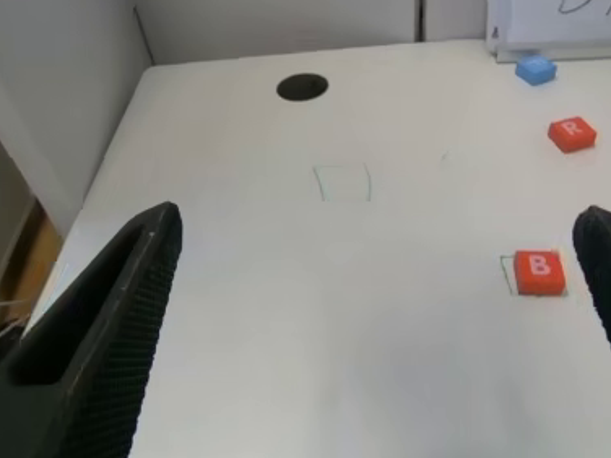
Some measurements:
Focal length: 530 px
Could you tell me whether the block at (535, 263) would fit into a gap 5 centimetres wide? Yes.
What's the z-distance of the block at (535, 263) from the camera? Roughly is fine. I'd estimate 38 centimetres.
